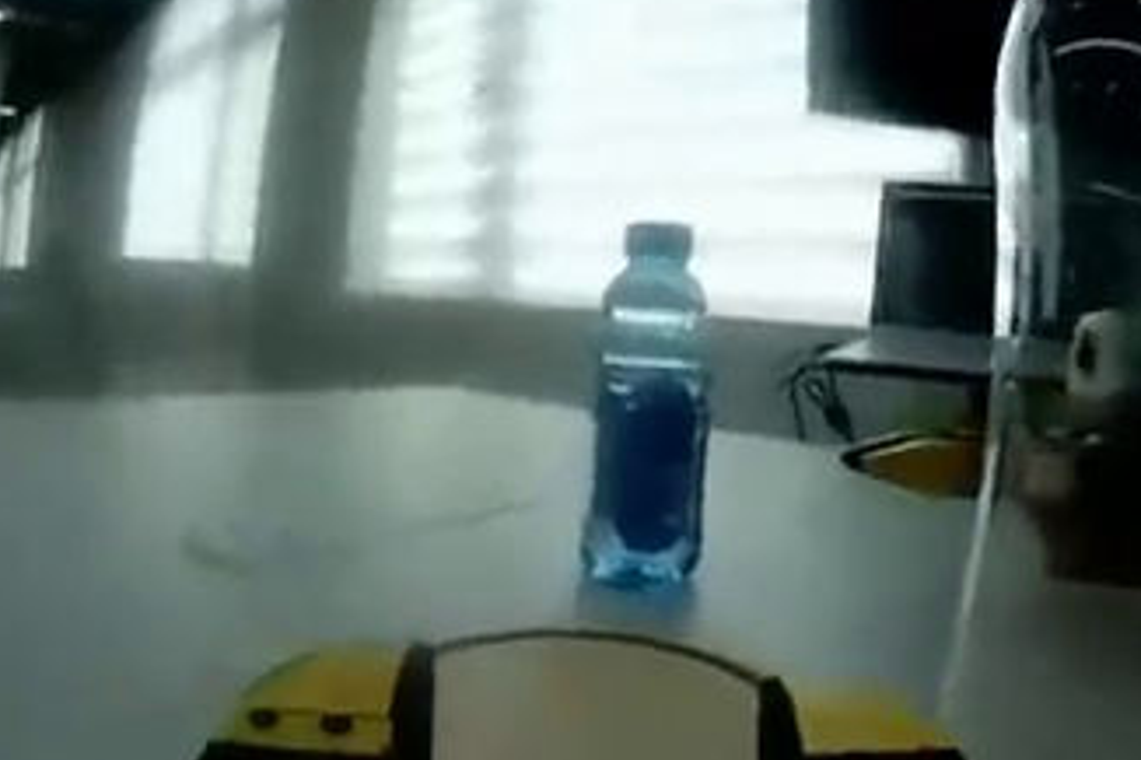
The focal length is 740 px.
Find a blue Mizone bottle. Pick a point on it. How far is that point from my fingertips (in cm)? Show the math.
Where the fingertips would meet: at (597, 627), depth ≈ 12.4 cm
Blue Mizone bottle: at (645, 408), depth ≈ 40.5 cm
Ahead = object depth − fingertip depth = 40.5 − 12.4 = 28.1 cm
Right of the fingertips ≈ 2.1 cm
Down from the fingertips ≈ -1.5 cm
Total distance = √(ahead² + right² + down²) = √(28.1² + 2.1² + (-1.5)²) = 28.2 cm
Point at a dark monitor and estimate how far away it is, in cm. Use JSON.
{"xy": [908, 5], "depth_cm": 90.0}
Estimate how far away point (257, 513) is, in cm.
47.5
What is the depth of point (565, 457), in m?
0.793
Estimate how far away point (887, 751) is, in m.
0.082
